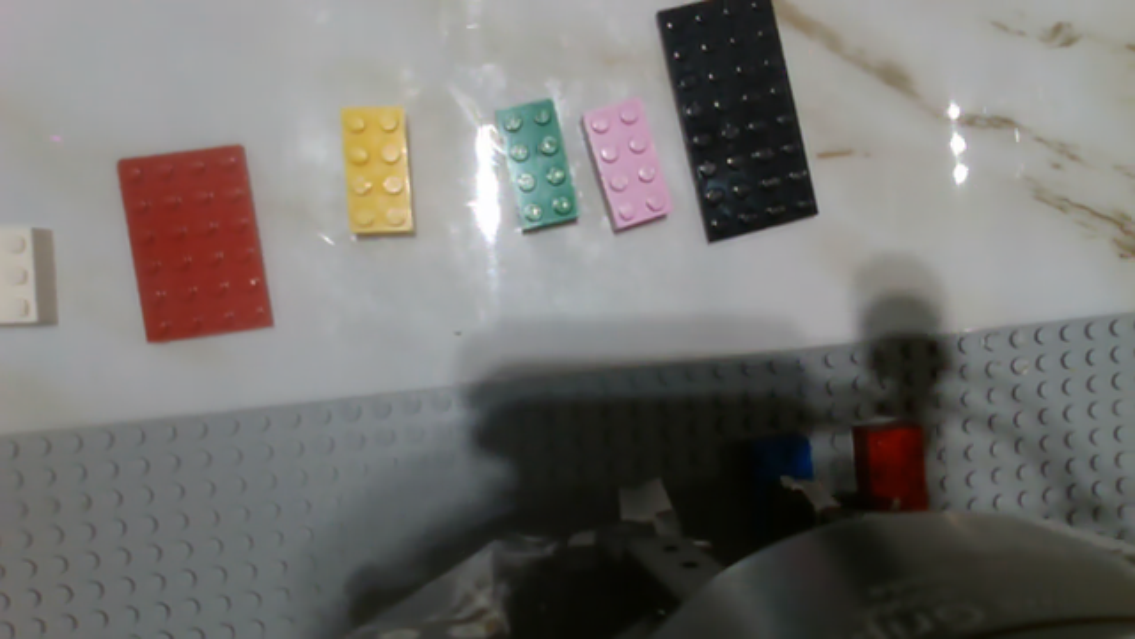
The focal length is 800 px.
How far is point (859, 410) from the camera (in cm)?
23.2
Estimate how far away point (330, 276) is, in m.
0.22
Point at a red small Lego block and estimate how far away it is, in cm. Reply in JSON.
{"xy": [887, 458], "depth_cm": 22.5}
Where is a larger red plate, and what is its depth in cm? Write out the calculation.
Location: (195, 244)
Endpoints: (179, 152), (210, 334)
Apparent size = sqrt((210 - 179)^2 + (334 - 152)^2) = 185 px
Actual size ≈ 4.8 cm
Depth = focal length * actual size / apparent size = 800 * 4.8 / 185 = 20.8 cm
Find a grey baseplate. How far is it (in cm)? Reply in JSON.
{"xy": [213, 517], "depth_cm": 21.6}
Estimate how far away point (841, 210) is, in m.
0.23
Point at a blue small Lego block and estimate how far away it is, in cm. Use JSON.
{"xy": [781, 458], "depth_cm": 22.2}
